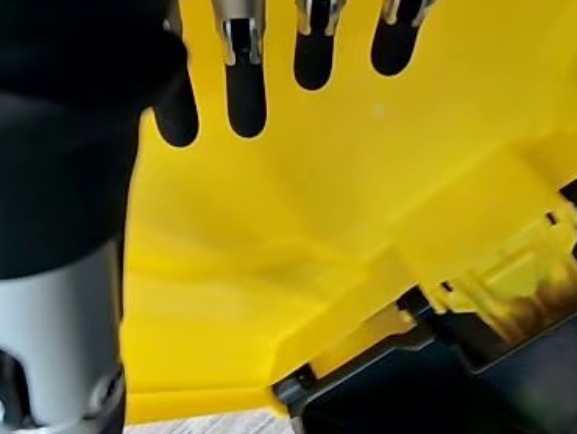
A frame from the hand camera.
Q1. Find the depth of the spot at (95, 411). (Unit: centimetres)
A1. I'd estimate 9.1 centimetres.

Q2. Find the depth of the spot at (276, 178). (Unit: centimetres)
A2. I'd estimate 24.3 centimetres.

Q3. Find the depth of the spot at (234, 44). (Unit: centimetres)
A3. I'd estimate 15.0 centimetres.

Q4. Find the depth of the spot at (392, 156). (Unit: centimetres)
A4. I'd estimate 24.5 centimetres.

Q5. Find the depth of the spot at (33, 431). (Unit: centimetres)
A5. I'd estimate 8.8 centimetres.

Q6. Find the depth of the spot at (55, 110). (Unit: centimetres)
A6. I'd estimate 5.6 centimetres.

